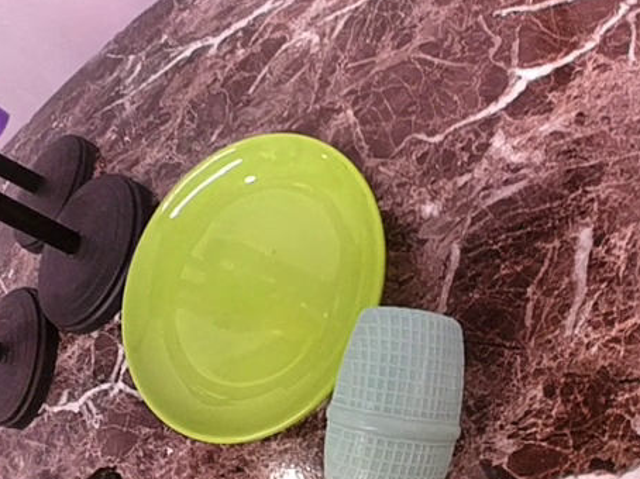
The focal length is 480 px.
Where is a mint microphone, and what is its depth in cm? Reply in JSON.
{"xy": [392, 431], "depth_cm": 13.5}
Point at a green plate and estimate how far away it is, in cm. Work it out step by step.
Location: (258, 265)
Endpoints: (176, 428), (325, 145)
Apparent span = √((325 − 176)² + (428 − 145)²) = 320 px
Actual span ≈ 14.6 cm
Depth = focal length × actual span / apparent span = 480 × 14.6 / 320 = 21.9 cm
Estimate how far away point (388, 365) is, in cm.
14.1
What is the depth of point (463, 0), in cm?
22.9
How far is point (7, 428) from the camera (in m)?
0.318
